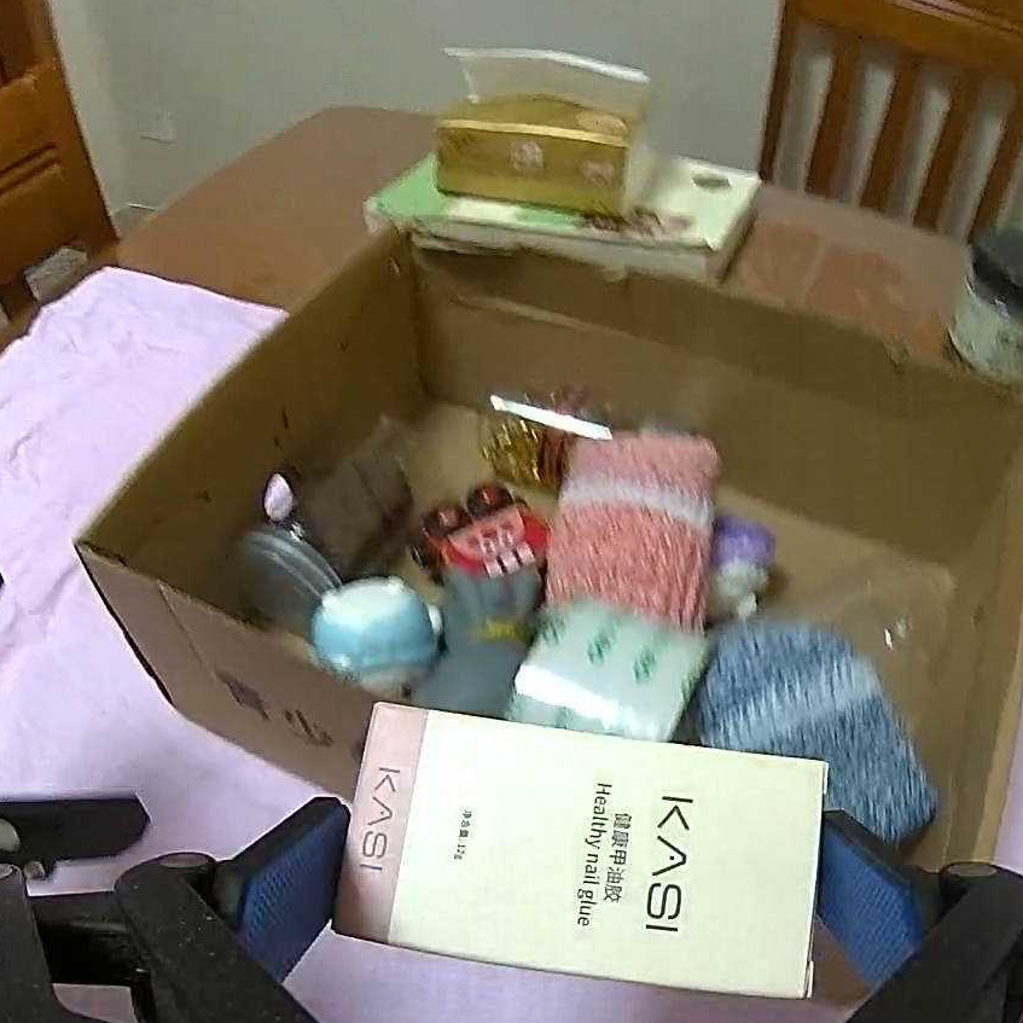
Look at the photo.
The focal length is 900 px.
[request] How wide should I open the fingers to get around the cream KASI nail glue box at (590, 859)? Use mm.
[reply] 34mm
[request] The cream KASI nail glue box at (590, 859), length end to end? Use mm.
[reply] 67mm
[request] what depth is the cream KASI nail glue box at (590, 859) at
Use mm.
[reply] 121mm
